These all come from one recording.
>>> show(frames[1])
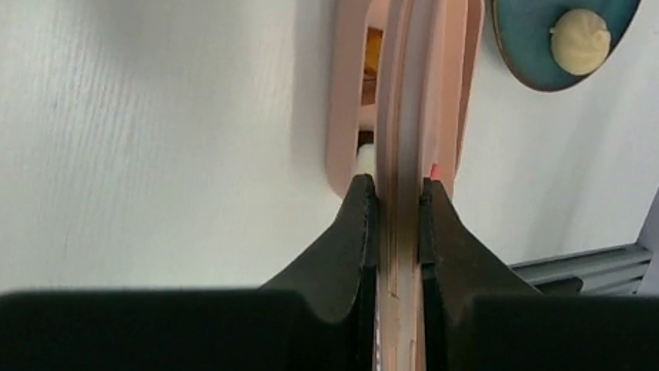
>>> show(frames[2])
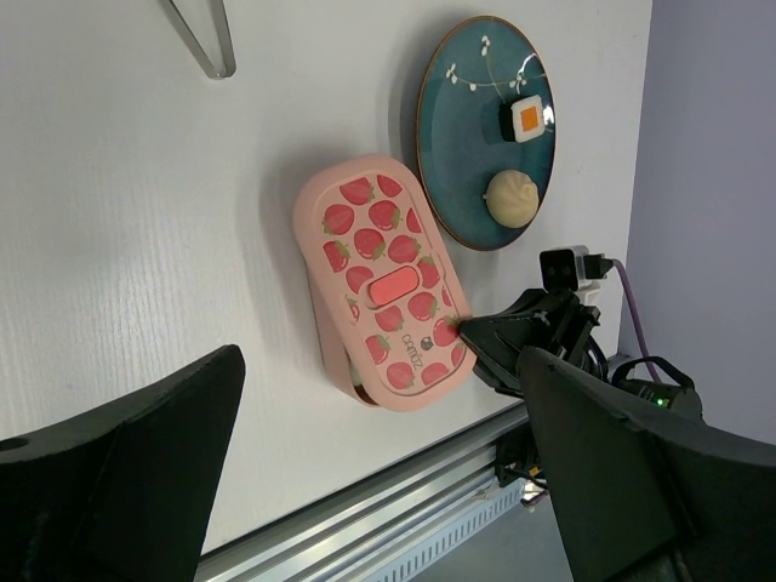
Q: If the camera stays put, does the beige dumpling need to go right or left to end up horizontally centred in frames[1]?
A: left
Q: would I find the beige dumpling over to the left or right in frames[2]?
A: right
